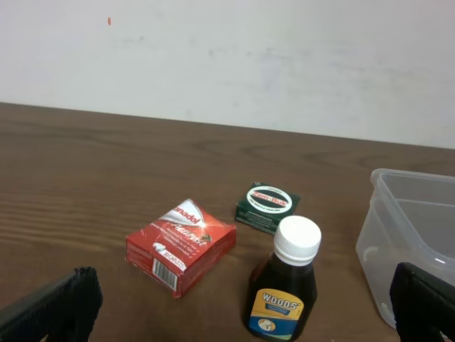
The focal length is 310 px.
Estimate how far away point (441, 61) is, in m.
0.553
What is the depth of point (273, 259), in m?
0.216
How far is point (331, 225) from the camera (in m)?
0.392
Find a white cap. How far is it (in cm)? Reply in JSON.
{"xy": [298, 236], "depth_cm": 20.4}
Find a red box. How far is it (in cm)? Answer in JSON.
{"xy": [175, 248], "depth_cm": 28.1}
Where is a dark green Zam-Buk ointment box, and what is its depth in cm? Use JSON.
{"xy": [268, 203], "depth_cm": 37.2}
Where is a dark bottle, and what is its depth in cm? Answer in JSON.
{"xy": [281, 297], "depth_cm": 22.2}
